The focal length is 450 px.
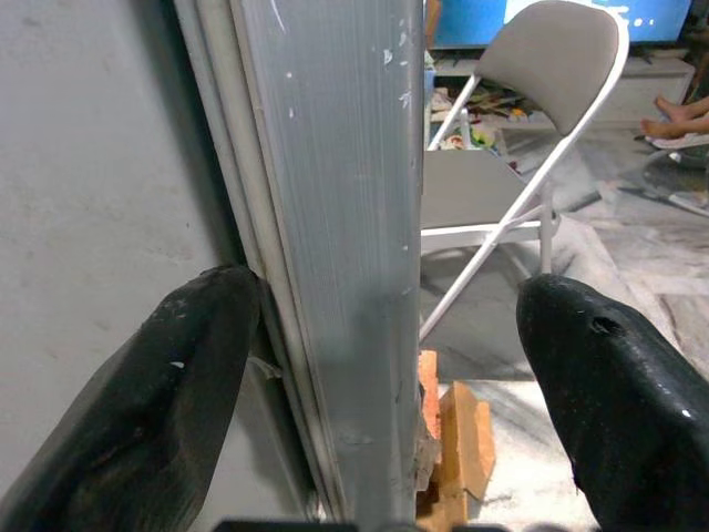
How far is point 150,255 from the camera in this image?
0.103 meters

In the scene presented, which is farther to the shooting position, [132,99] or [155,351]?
[132,99]

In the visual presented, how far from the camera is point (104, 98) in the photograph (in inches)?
3.49

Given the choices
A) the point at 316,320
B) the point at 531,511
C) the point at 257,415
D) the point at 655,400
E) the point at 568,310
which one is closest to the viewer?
the point at 655,400

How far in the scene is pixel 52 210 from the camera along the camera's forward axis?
102mm

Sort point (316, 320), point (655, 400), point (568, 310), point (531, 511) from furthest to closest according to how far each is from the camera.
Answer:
point (531, 511)
point (316, 320)
point (568, 310)
point (655, 400)

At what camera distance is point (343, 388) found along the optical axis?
0.131 metres

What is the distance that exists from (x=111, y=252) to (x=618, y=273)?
1.334 metres

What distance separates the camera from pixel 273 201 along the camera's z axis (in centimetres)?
8.9

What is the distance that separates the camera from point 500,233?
822 mm

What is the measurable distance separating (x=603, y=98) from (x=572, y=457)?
0.773m

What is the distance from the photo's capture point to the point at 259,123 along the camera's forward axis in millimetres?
79

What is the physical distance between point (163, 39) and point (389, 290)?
0.232 feet

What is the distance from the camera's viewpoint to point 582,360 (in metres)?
0.075

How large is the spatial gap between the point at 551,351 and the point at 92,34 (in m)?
0.104

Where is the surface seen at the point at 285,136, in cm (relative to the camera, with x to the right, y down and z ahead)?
(-1.3, -2.3, 8.1)

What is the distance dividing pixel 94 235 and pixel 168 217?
2.2 centimetres

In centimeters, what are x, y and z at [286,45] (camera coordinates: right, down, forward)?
(-1.2, -3.7, 7.4)

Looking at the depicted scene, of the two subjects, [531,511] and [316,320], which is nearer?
[316,320]

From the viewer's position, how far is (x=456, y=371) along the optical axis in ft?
3.268

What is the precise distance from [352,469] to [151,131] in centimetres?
12.8

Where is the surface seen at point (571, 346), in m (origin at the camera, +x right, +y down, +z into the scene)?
(0.038, 0.014, 0.079)

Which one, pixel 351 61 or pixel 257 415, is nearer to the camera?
pixel 351 61
